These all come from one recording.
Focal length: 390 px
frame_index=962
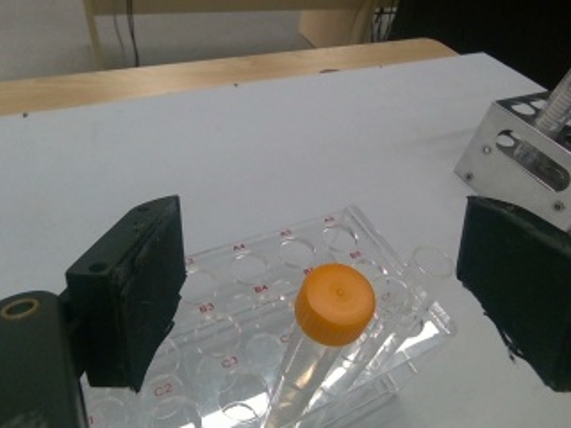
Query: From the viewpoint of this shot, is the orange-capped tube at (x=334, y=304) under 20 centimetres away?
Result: Yes
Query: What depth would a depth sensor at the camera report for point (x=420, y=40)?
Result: Approx. 62.9 centimetres
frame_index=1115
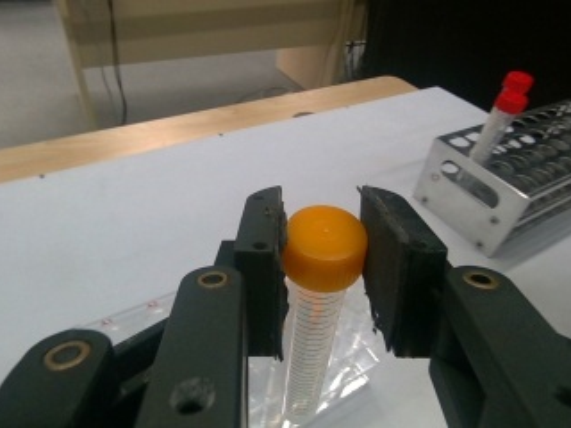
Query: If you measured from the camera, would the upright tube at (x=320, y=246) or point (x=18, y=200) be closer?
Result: The upright tube at (x=320, y=246)
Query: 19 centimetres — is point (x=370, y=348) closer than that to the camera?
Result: No
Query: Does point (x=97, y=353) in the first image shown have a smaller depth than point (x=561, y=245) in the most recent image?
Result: Yes
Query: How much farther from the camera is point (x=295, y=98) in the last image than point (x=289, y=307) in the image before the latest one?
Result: 44.9 centimetres
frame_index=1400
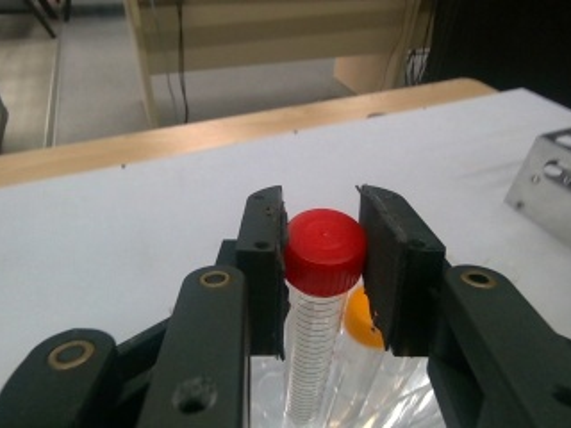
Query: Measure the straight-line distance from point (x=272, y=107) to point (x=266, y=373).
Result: Approx. 192.9 centimetres
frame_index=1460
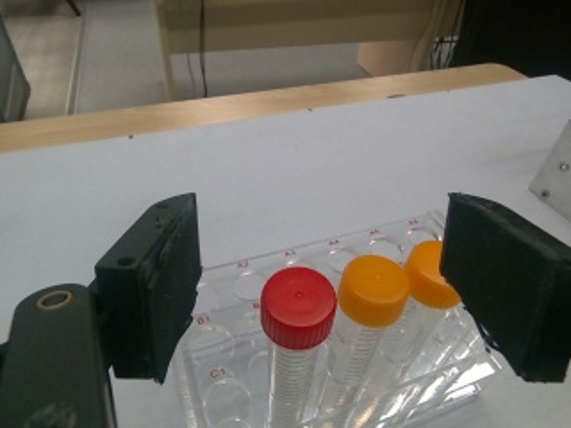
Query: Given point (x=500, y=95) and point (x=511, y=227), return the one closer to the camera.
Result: Point (x=511, y=227)
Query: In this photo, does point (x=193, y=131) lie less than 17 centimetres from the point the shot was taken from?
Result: No
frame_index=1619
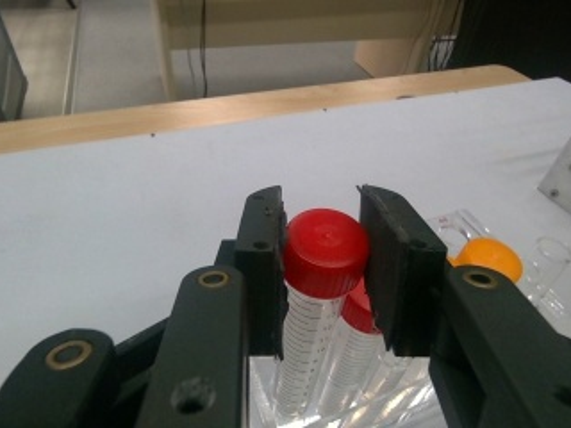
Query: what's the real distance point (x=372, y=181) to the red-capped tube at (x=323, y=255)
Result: Approx. 28.0 centimetres
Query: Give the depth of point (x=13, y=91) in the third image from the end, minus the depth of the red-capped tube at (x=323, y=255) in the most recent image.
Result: 197.0 centimetres
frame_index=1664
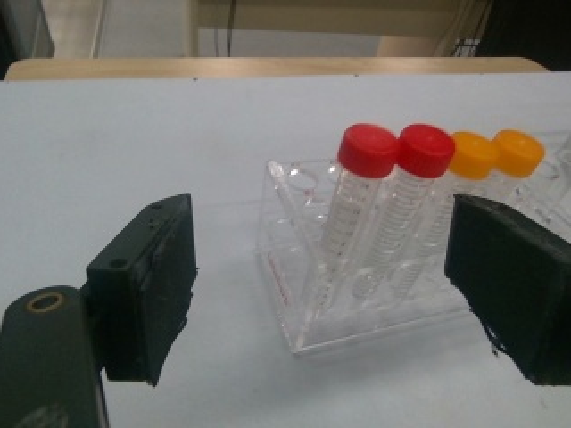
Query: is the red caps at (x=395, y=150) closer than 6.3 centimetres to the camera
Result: No
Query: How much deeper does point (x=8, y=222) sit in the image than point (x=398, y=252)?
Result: Approx. 6.9 centimetres
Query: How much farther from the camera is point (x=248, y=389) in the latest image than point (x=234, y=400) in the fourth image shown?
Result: 5.2 centimetres
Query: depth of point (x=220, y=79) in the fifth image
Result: Approx. 203.0 centimetres
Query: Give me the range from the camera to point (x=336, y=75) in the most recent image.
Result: Approx. 47.2 centimetres
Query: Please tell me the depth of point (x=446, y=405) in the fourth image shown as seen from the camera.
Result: Approx. 21.0 centimetres
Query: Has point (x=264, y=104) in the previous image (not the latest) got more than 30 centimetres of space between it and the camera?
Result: Yes
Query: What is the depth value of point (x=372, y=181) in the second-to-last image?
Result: Approx. 36.5 centimetres
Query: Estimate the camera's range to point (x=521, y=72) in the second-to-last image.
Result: Approx. 122.9 centimetres
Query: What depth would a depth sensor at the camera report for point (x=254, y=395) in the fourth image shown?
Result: Approx. 14.2 centimetres
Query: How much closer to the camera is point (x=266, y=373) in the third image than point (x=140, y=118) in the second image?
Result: 158.3 centimetres
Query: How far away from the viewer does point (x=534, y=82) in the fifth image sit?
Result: Approx. 56.5 centimetres
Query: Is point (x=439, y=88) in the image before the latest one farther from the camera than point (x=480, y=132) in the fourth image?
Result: Yes
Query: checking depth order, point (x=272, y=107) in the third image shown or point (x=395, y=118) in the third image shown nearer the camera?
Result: Point (x=395, y=118) in the third image shown
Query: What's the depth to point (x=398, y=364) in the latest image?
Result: Approx. 21.4 centimetres
